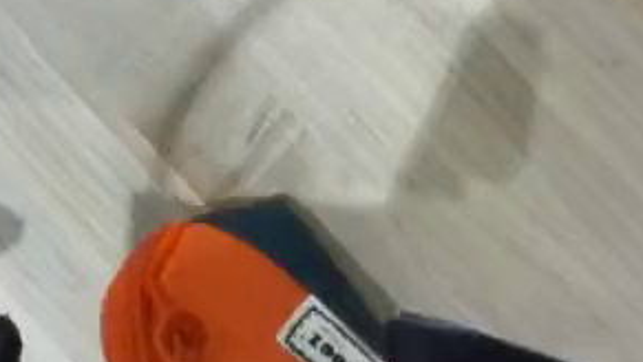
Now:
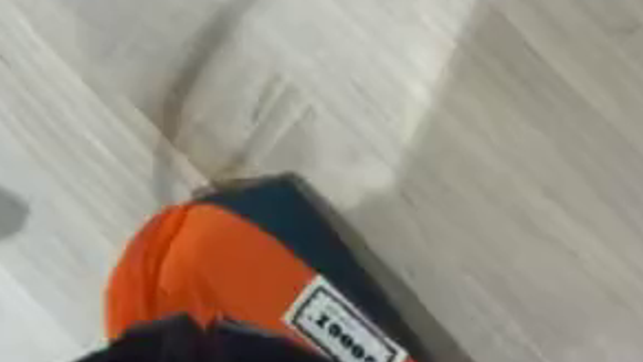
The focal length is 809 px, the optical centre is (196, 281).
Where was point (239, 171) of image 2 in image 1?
[234, 191]
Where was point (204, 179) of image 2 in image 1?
[199, 199]
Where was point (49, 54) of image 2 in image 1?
[49, 71]
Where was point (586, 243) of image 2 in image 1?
[573, 270]
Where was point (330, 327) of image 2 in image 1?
[322, 347]
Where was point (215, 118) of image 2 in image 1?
[211, 138]
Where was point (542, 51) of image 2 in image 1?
[532, 82]
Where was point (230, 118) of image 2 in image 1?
[227, 139]
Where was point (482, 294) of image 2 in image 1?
[470, 318]
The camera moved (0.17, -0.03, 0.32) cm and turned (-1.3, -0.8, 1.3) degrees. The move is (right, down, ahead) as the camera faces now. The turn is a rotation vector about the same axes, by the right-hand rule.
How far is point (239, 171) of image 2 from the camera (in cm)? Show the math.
Same point in image 1: (234, 191)
Lens distortion: small
With the camera's turn undone = (234, 191) rotated by (1.3, 0.8, -1.3) degrees = (243, 171)
Shift in x = 243 - 239 = 4 px, too small to triangulate
Depth by eye ≈ 28.5 cm
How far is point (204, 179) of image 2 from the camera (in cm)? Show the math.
Same point in image 1: (199, 199)
Lens distortion: small
With the camera's turn undone = (199, 199) rotated by (1.3, 0.8, -1.3) degrees = (208, 180)
Shift in x = 208 - 204 = 4 px, too small to triangulate
Depth by eye ≈ 29.0 cm
